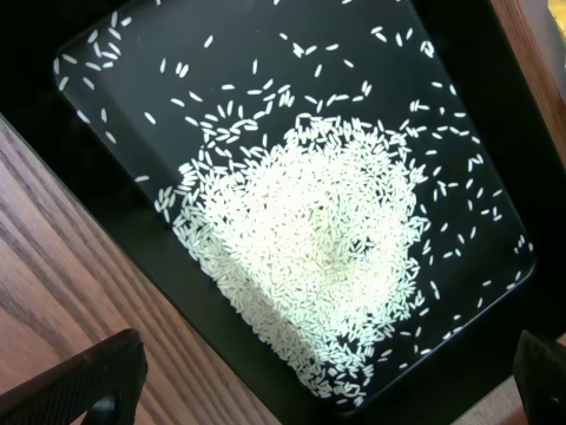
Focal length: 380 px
Given the gripper's current pointing direction, how far ahead of the fingertips is the black tray seen at (456, 376)?
1. 18.7 cm 2. 8.7 cm 3. 4.1 cm

2

For alignment with the black tray seen at (456, 376), how much vertical motion in the tool frame does the gripper need?
1. down by 11.0 cm 2. up by 11.0 cm

1

Relative to my fingertips, how far to the side is the black tray seen at (456, 376)?
1. left by 7.3 cm 2. right by 7.3 cm

2

